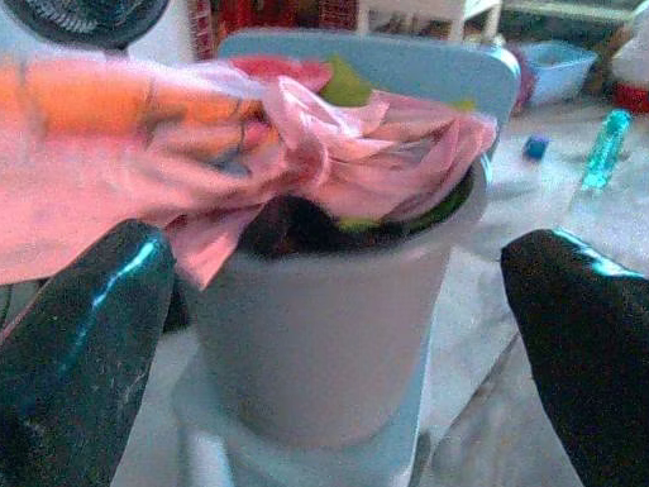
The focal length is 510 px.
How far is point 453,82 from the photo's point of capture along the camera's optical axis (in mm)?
548

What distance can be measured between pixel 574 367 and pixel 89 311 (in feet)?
0.24

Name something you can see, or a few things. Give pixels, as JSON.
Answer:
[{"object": "grey bucket", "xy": [324, 324]}]

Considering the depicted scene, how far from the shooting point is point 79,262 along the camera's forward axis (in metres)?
0.08

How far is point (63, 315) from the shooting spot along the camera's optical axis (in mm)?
65

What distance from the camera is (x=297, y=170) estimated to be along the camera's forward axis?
0.38 m

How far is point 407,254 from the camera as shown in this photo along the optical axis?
357 mm

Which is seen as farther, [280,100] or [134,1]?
[134,1]

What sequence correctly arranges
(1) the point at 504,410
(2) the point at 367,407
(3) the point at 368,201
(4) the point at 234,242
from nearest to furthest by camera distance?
(4) the point at 234,242
(3) the point at 368,201
(2) the point at 367,407
(1) the point at 504,410

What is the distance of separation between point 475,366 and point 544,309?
0.93 metres

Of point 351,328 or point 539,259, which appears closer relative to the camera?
point 539,259

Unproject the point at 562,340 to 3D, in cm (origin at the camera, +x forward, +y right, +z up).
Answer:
(8.4, 3.8, -1.6)

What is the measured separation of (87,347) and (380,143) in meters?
0.36

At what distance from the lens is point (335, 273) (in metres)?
0.34

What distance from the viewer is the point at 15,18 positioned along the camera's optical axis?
2.145 feet

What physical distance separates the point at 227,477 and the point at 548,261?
2.452ft

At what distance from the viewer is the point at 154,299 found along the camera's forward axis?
0.09 m

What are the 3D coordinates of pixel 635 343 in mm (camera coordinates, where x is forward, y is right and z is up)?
(68, 41, -13)
